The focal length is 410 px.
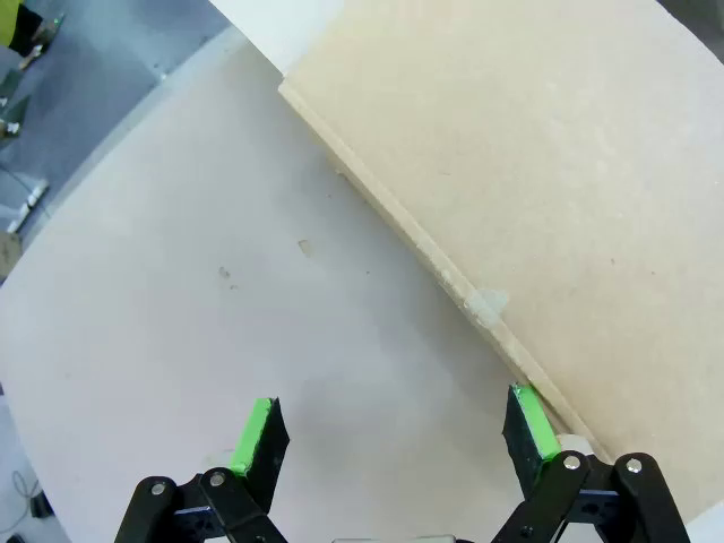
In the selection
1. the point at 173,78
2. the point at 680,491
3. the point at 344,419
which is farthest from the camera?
the point at 173,78

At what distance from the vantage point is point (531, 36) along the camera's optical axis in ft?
0.442

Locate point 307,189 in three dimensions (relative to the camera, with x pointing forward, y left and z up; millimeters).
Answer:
(264, 36, 58)

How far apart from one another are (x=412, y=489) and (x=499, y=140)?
202mm

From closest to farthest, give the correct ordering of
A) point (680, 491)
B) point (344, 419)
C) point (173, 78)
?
point (680, 491)
point (344, 419)
point (173, 78)

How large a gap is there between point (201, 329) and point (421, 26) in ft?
0.747

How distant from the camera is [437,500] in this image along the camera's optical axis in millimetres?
224

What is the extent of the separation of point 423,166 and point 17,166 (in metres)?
2.324

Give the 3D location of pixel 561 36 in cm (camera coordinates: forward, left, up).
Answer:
(13.3, -8.2, 9.8)

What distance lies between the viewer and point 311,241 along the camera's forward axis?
25.9cm

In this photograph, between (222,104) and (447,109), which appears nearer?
(447,109)

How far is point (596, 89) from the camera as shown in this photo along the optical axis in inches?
5.17

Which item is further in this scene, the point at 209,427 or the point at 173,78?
the point at 173,78

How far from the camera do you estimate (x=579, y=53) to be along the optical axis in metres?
0.132

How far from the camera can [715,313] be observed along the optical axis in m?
0.119

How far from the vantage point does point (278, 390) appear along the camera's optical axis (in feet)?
0.824

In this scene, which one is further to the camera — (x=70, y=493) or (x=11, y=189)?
(x=11, y=189)

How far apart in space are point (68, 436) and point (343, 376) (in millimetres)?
269

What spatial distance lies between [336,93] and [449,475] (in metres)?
0.216

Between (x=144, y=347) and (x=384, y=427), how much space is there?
184 mm

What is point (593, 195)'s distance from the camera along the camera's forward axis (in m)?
0.132

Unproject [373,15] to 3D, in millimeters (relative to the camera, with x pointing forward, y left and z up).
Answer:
(145, -5, 108)

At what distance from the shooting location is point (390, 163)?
0.145 metres
